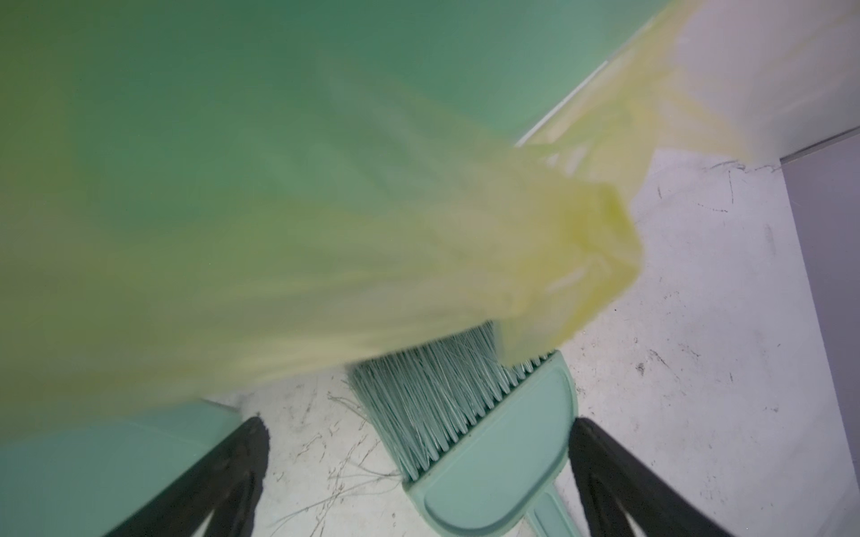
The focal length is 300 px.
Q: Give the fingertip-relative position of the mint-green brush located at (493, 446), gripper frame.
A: Right by 0.044 metres, then down by 0.083 metres, then forward by 0.053 metres
